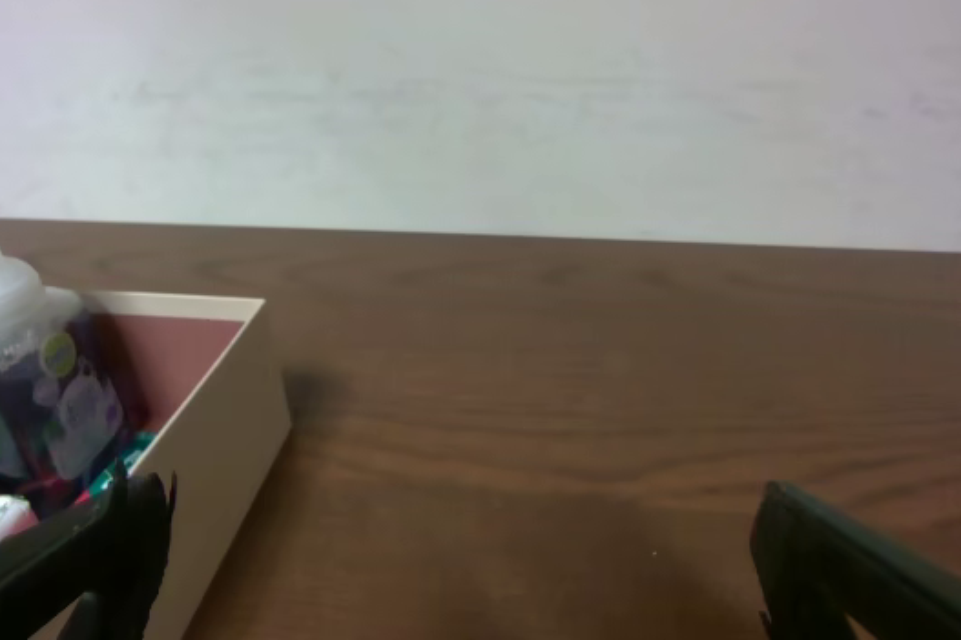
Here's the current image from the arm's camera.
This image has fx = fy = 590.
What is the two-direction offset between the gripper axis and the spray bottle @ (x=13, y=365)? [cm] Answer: left 20.9, down 6.6
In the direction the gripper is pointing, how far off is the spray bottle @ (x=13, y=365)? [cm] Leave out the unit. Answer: 16.4
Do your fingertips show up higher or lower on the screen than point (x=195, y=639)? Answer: higher
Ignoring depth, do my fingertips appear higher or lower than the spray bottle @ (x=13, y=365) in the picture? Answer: lower
